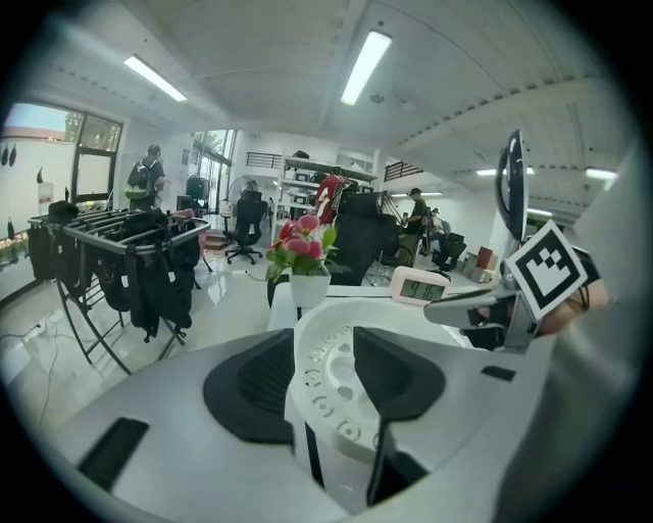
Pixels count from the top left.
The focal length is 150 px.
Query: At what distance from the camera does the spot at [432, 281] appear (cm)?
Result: 31.7 centimetres.
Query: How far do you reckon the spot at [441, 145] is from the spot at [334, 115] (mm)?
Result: 2320 millimetres.
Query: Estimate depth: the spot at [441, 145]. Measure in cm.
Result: 236.8 centimetres.
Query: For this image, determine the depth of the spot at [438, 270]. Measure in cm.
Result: 324.1 centimetres.
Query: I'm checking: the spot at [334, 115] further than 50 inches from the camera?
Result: Yes.
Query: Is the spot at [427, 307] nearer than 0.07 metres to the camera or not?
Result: No.
